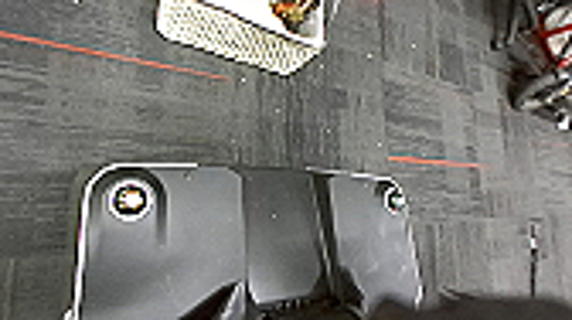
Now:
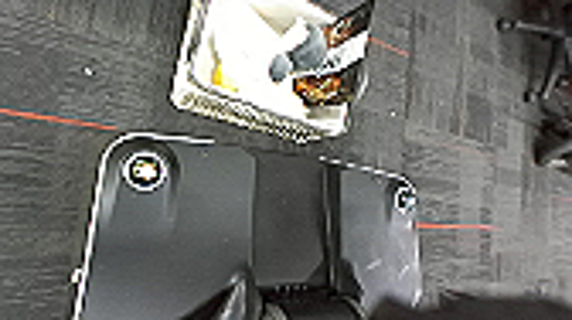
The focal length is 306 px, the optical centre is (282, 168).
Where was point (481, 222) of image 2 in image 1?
[468, 160]
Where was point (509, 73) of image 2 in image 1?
[473, 22]
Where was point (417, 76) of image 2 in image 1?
[388, 21]
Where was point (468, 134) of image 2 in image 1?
[443, 77]
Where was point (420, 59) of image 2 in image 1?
[389, 6]
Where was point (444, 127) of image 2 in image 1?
[420, 69]
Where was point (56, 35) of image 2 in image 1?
out of view
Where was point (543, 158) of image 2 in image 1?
[517, 100]
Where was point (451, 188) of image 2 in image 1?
[434, 127]
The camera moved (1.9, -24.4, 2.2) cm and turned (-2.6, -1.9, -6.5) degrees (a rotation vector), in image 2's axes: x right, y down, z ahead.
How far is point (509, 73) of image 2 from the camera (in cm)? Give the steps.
Same point in image 1: (473, 22)
Lens distortion: small
Without the rotation = (473, 22) rotated by (2.6, 1.9, 6.5) degrees = (509, 25)
Disparity in y = 25 − 73 = -48 px
Pixels from centre = 25 − 168 = -143 px
Depth = (focal length × move down − pixels from centre × move ahead) / disparity = (306 × (-24.4) − (-143) × 2.2) / (-48) = (-7466.4 − (-314.6)) / (-48) = -7151.8 / (-48) = 149.0 cm
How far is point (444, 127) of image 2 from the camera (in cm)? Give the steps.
Same point in image 1: (420, 69)
Lens distortion: small
Without the rotation = (420, 69) rotated by (2.6, 1.9, 6.5) degrees = (446, 69)
Disparity in y = 69 − 127 = -58 px
Pixels from centre = 69 − 168 = -99 px
Depth = (focal length × move down − pixels from centre × move ahead) / disparity = (306 × (-24.4) − (-99) × 2.2) / (-58) = (-7466.4 − (-217.8)) / (-58) = -7248.6 / (-58) = 125.0 cm
